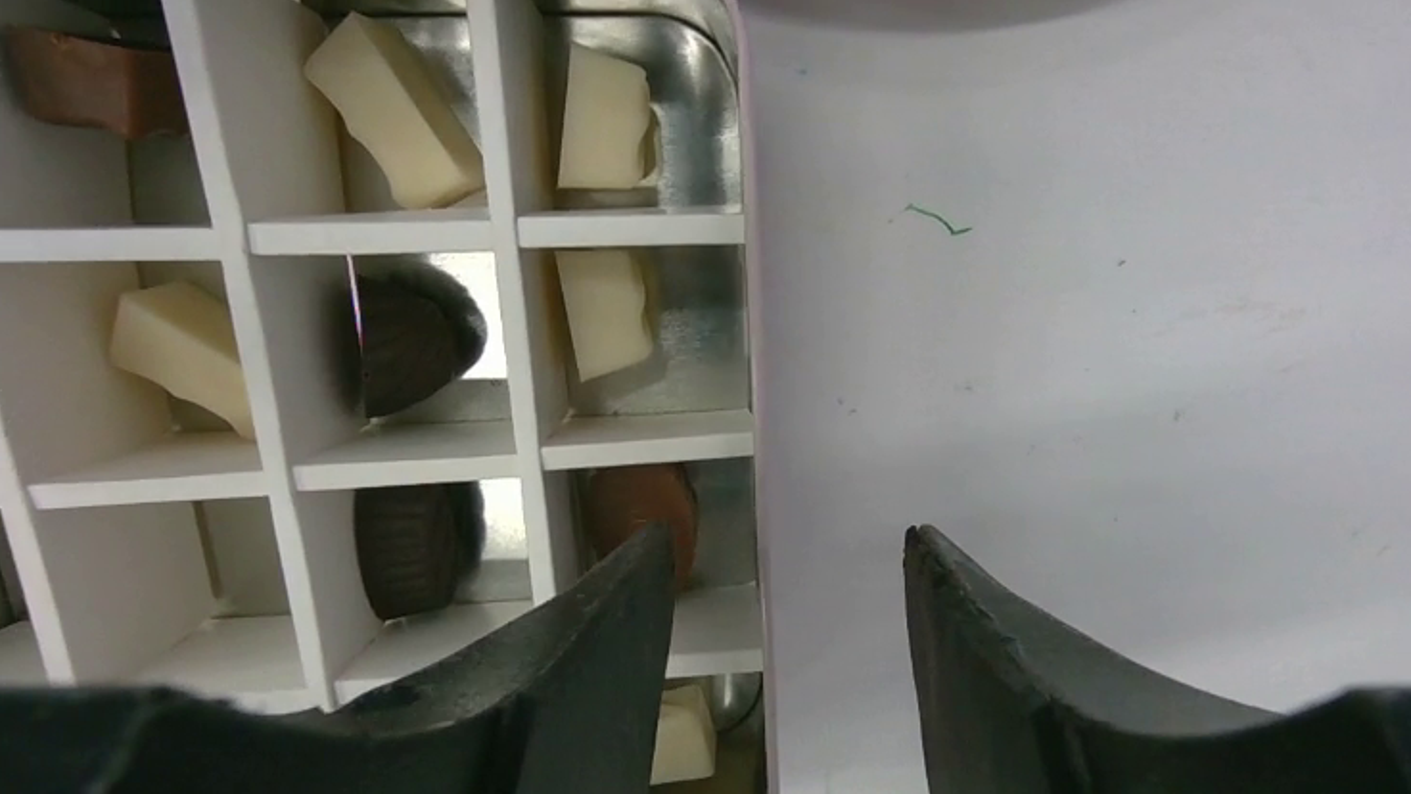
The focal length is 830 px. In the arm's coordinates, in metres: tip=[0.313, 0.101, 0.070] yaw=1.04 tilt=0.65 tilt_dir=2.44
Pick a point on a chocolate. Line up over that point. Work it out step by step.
Chocolate: at (91, 81)
Where the gripper would land: (759, 462)
Gap right in the image ≈ -0.117 m
Gap up in the image ≈ 0.079 m
Image right, in the arm's axes = (cos(yaw), sin(yaw)) = (cos(1.04), sin(1.04)) = (0.506, 0.862)
Image up, in the arm's axes = (-sin(yaw), cos(yaw)) = (-0.862, 0.506)
Move = gap right × image right + gap up × image up = -0.117 × (0.506, 0.862) + 0.079 × (-0.862, 0.506) = (-0.127, -0.061) m
New position = tip + move = (0.313, 0.101) + (-0.127, -0.061) = (0.186, 0.040) m
Length of the move = √((-0.127)² + (-0.061)²) = 0.141 m
Lined up before the move (within 0.02 m)? 0.141 ≥ 0.02, so no
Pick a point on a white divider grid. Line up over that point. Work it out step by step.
White divider grid: at (181, 530)
Where the gripper would land: (759, 462)
Gap right in the image ≈ -0.127 m
Gap up in the image ≈ -0.009 m
Image right, in the arm's axes = (cos(yaw), sin(yaw)) = (cos(1.04), sin(1.04)) = (0.506, 0.862)
Image up, in the arm's axes = (-sin(yaw), cos(yaw)) = (-0.862, 0.506)
Move = gap right × image right + gap up × image up = -0.127 × (0.506, 0.862) + (-0.009) × (-0.862, 0.506) = (-0.057, -0.114) m
New position = tip + move = (0.313, 0.101) + (-0.057, -0.114) = (0.256, -0.013) m
Length of the move = √((-0.057)² + (-0.114)²) = 0.127 m
Lined up before the move (within 0.02 m)? 0.127 ≥ 0.02, so no
